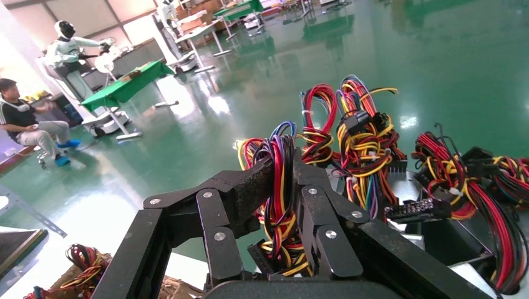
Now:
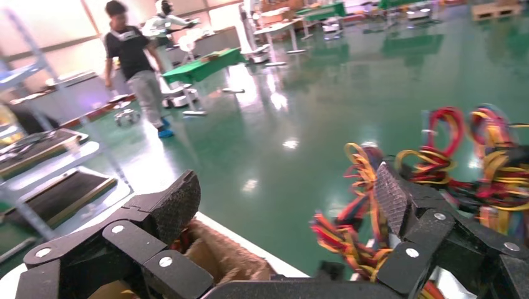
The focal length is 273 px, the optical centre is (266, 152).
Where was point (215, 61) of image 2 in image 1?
[138, 78]
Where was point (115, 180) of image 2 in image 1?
[43, 232]
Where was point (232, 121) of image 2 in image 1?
[171, 135]
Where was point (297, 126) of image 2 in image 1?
[239, 126]
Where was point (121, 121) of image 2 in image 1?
[47, 162]
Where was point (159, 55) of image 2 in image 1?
[73, 83]
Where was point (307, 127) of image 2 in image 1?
[248, 125]
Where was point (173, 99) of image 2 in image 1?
[102, 126]
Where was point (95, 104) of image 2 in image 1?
[7, 151]
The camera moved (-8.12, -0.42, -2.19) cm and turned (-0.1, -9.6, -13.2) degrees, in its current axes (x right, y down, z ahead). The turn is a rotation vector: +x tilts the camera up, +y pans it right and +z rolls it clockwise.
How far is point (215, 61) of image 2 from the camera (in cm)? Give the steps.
Same point in image 1: (138, 78)
Lens distortion: small
Corrected for the turn = (138, 78) rotated by (0.1, 9.6, 13.2) degrees = (208, 61)
Disparity in x = 208 - 215 = -7 px, too small to triangulate
Estimated depth ≈ 381.2 cm
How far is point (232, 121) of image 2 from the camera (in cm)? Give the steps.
Same point in image 1: (171, 135)
Lens distortion: small
Corrected for the turn = (171, 135) rotated by (0.1, 9.6, 13.2) degrees = (226, 120)
Disparity in x = 226 - 232 = -6 px, too small to triangulate
Estimated depth ≈ 344.7 cm
